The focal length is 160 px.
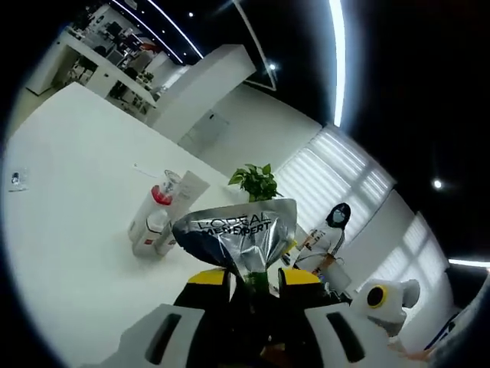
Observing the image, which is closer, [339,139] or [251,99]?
[339,139]

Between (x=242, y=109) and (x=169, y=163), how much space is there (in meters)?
3.079

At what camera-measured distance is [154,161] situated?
59.9 cm

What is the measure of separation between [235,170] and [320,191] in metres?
1.552

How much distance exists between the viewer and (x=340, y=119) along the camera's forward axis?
2.025 meters

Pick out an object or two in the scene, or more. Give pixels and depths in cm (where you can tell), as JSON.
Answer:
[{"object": "table", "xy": [69, 230]}, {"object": "tube", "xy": [237, 234], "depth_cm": 11.0}]

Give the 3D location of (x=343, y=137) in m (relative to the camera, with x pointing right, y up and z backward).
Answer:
(1.639, 1.025, -2.470)

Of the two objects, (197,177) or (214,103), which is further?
(214,103)

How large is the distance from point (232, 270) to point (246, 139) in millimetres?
3150

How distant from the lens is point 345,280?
60.44 inches

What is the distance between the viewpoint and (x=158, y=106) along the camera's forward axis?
2222 millimetres

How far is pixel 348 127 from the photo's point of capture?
2.382 meters

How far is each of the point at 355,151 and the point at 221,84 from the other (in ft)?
8.788

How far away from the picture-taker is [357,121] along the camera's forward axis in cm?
211.8

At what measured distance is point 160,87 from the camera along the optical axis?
2990 millimetres

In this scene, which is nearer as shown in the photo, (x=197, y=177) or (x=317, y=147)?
(x=197, y=177)

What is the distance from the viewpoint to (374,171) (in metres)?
2.181

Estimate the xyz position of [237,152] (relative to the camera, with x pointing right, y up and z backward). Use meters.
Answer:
(-0.285, 0.790, -3.020)
